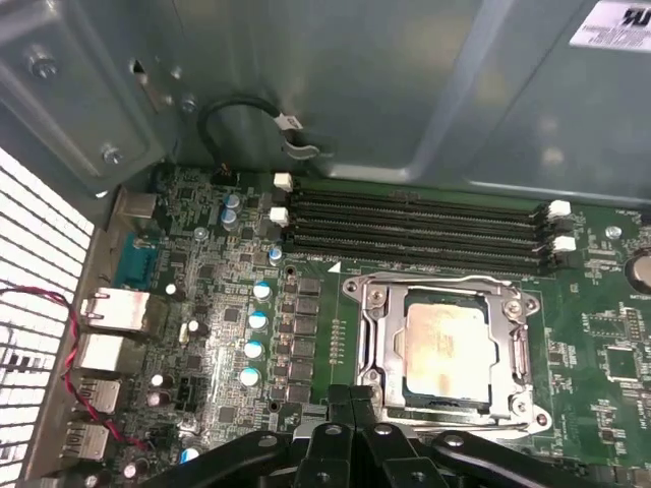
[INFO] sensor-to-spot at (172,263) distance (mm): 209
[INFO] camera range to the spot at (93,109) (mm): 135
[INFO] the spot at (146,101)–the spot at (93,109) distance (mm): 23
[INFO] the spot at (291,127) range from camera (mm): 194
